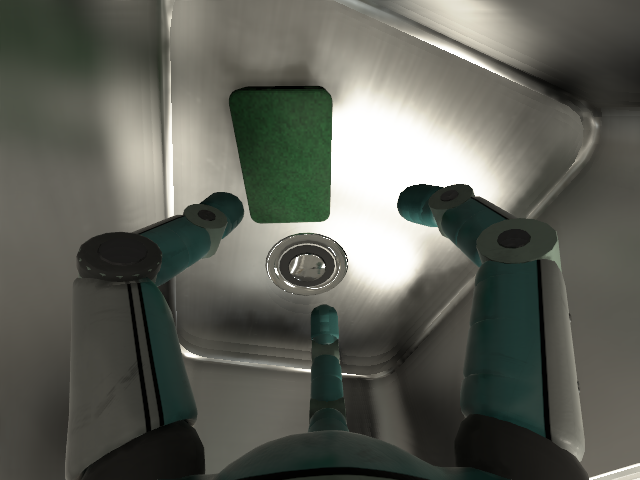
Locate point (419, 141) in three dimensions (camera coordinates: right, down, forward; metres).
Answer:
(0.082, -0.081, 0.201)

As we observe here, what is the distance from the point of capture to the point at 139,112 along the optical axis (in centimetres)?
15.6

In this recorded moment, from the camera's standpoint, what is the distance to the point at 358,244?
0.26 m

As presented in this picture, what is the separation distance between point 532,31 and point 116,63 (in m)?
0.21

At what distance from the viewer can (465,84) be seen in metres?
0.18

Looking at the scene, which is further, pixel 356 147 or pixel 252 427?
pixel 252 427

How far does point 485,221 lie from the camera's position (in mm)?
76

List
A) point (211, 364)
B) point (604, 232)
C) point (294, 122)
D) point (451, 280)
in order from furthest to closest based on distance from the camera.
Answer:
point (211, 364)
point (451, 280)
point (604, 232)
point (294, 122)

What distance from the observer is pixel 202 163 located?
20.2 centimetres

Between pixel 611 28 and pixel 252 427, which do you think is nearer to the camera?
pixel 611 28

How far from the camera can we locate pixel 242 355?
368 millimetres

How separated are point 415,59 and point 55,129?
0.678ft

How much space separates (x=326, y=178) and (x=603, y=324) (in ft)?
0.79

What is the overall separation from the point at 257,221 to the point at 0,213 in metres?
0.13

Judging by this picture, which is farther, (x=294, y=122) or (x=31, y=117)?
(x=294, y=122)

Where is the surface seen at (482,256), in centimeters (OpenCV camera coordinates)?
(4.6, 0.5, 6.9)

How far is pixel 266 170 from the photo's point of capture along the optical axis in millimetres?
176

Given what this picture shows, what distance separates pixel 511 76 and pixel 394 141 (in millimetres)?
89

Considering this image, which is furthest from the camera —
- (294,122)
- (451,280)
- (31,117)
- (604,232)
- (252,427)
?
(252,427)

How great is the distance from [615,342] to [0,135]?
364 mm

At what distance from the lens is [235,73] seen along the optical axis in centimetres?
16.9

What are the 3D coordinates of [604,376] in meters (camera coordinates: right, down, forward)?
(0.212, 0.102, 0.182)

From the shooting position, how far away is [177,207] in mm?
224
